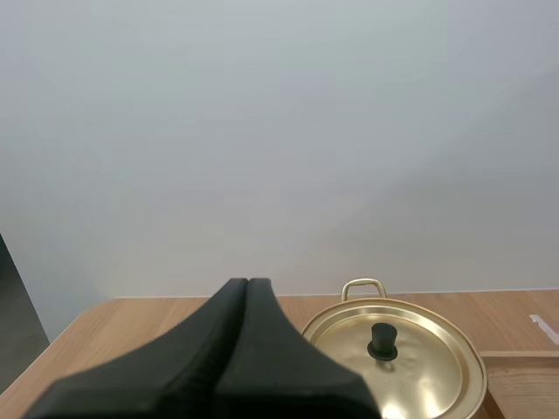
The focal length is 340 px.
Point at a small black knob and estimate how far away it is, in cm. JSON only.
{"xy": [382, 341], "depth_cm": 30.7}
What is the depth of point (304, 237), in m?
0.508
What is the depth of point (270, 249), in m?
0.518
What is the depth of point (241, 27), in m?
0.406
